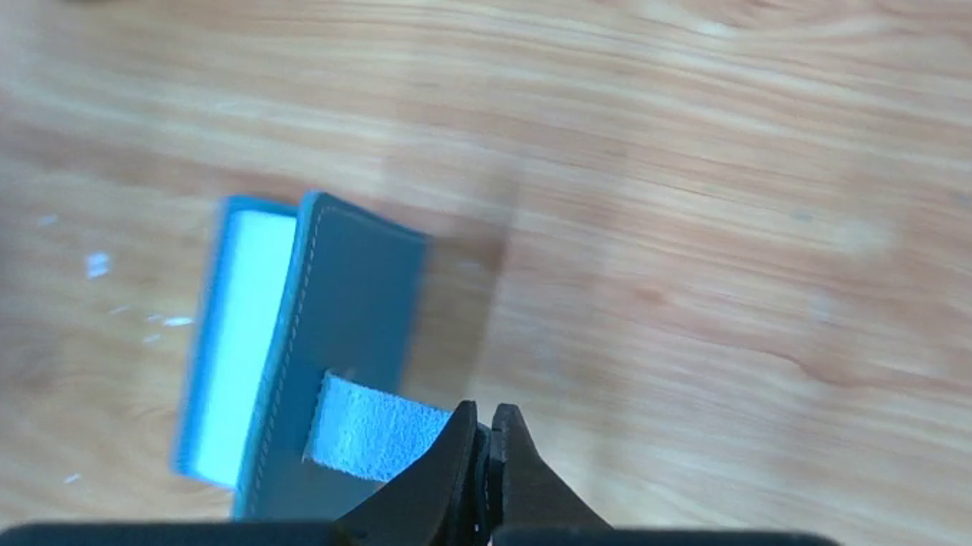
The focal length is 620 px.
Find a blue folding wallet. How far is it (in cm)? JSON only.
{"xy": [308, 308], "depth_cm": 16.3}
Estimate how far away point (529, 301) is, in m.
0.21
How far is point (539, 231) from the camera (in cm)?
21.0
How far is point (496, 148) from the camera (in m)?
0.21
